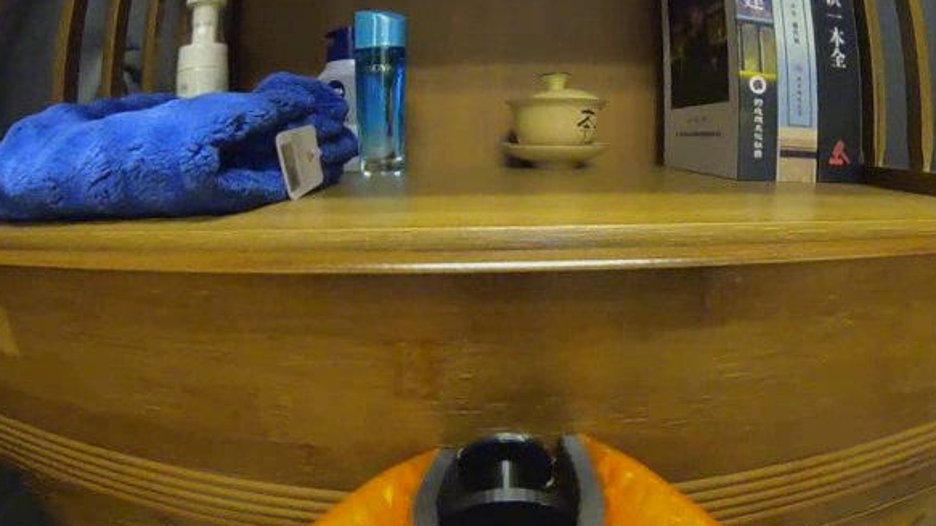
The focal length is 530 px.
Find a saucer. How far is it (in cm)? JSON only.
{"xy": [548, 156], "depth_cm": 42.5}
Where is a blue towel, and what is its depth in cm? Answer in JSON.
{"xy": [148, 156], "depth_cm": 16.0}
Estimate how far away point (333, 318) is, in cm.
15.8
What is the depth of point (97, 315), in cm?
15.3
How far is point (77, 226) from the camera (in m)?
0.162
